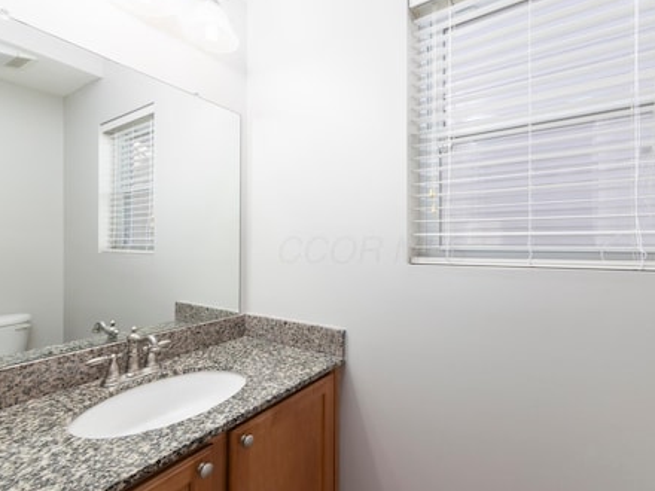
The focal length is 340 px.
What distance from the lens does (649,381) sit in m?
0.73

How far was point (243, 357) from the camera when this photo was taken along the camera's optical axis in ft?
4.48

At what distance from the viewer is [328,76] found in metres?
1.33

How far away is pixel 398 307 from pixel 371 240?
260 mm

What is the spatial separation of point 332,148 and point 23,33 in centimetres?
93

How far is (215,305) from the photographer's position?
5.10 feet

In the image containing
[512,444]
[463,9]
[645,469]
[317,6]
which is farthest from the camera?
[317,6]

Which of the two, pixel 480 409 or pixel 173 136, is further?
pixel 173 136

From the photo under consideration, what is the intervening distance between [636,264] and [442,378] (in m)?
0.64

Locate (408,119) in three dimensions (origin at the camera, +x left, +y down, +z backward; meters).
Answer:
(-0.29, -0.43, -1.14)

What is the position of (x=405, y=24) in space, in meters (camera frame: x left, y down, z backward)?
(-0.28, -0.76, -1.14)

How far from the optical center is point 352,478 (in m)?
1.27

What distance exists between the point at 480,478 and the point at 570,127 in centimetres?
111

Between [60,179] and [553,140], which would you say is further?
[60,179]

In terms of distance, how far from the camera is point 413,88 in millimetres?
1170

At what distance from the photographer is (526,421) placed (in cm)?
91

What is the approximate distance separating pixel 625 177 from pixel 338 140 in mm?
931

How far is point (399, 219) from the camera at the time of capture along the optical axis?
116 cm

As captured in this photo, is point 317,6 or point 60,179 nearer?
point 60,179

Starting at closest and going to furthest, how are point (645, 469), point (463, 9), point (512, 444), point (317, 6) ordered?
point (645, 469) → point (512, 444) → point (463, 9) → point (317, 6)

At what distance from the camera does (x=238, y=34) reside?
160 cm

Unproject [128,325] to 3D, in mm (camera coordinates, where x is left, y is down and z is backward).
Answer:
(683, 284, -1310)

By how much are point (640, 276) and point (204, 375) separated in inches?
54.0
